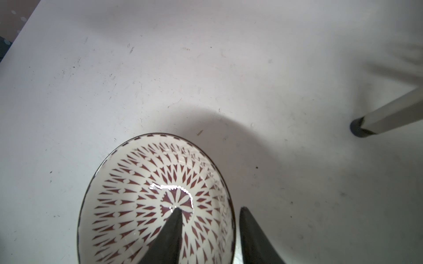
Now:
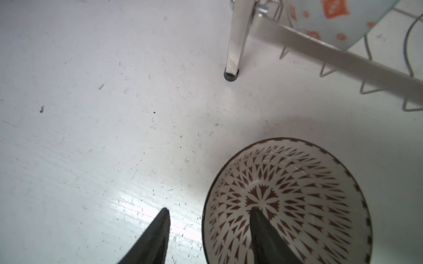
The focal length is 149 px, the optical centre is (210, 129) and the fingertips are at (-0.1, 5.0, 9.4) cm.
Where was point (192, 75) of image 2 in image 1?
[305, 125]
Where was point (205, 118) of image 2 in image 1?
[325, 183]
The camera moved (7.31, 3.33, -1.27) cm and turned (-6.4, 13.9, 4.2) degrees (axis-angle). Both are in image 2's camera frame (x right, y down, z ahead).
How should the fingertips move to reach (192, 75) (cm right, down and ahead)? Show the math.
Match in image 1: (305, 125)
Lens distortion: small
Without the rotation = (305, 125) rotated by (6.4, -13.9, -4.2) degrees = (260, 104)
Disparity in x = 260 - 192 = 68 px
Pixels from centre = 260 - 210 = 50 px
Depth = (focal length × move right - pixels from centre × move ahead) / disparity = (149 × 7.31 - 50 × (-1.27)) / 68 = (1089.19 - (-63.5)) / 68 = 1152.69 / 68 = 17.0 cm
Right of the camera ≈ -2.1 cm
Down from the camera ≈ -5.8 cm
From the fingertips = (right, down, depth) - fingertips = (-2.1, -5.8, 17.0) - (-0.1, 5.0, 9.4) = (-2.0, -10.8, 7.6) cm
If I closed now, would that point be between the fingertips? no
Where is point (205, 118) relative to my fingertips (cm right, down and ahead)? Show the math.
Match in image 1: (325, 183)
Lens distortion: small
Without the rotation = (325, 183) rotated by (6.4, -13.9, -4.2) degrees = (276, 153)
Disparity in x = 276 - 205 = 71 px
Pixels from centre = 276 - 210 = 66 px
Depth = (focal length × move right - pixels from centre × move ahead) / disparity = (149 × 7.31 - 66 × (-1.27)) / 71 = (1089.19 - (-83.82)) / 71 = 1173.01 / 71 = 16.5 cm
Right of the camera = (x - centre x) × depth / focal length = (205 - 210) × 16.5 / 149 = -0.6 cm
Down from the camera = (y - centre y) × depth / focal length = (118 - 129) × 16.5 / 149 = -1.2 cm
From the fingertips = (right, down, depth) - fingertips = (-0.6, -1.2, 16.5) - (-0.1, 5.0, 9.4) = (-0.5, -6.2, 7.1) cm
If I closed now, would that point be between the fingertips? no
